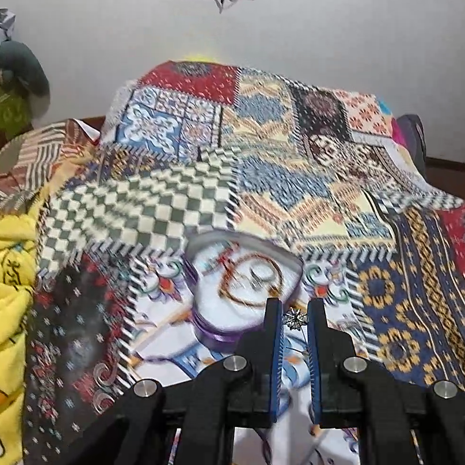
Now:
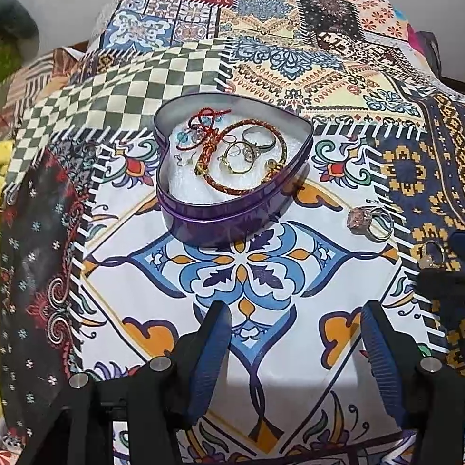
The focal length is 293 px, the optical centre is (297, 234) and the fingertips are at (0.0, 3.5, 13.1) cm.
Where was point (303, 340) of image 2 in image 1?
[297, 417]
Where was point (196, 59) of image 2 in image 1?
[209, 187]
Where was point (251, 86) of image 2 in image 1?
[255, 217]
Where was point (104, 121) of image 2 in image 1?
[136, 239]
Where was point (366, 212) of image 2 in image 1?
[342, 325]
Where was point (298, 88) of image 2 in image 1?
[292, 220]
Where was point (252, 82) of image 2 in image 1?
[256, 213]
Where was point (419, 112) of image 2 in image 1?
[391, 234]
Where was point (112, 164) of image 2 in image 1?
[147, 279]
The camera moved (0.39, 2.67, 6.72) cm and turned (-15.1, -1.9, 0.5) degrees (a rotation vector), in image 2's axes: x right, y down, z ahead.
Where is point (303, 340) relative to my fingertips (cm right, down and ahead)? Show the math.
Match in image 1: (297, 417)
Lens distortion: too large to triangulate
Depth by eye ≈ 12.8 cm
Right of the camera ≈ 0.3 cm
Down from the camera ≈ 4.9 cm
From the fingertips = (right, down, depth) − fingertips = (0.3, 4.9, 12.8) − (0.0, 3.5, 13.1) = (0.3, 1.4, -0.3) cm
Between the fingers? maybe
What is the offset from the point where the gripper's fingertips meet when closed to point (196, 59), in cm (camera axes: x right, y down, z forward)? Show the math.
Match in image 1: (209, 187)
Lens distortion: too large to triangulate
Depth by eye ≈ 21.1 cm
Right of the camera ≈ -8.8 cm
Down from the camera ≈ -15.2 cm
From the fingertips = (right, down, depth) − fingertips = (-8.8, -15.2, 21.1) − (0.0, 3.5, 13.1) = (-8.8, -18.7, 8.0) cm
Between the fingers? no
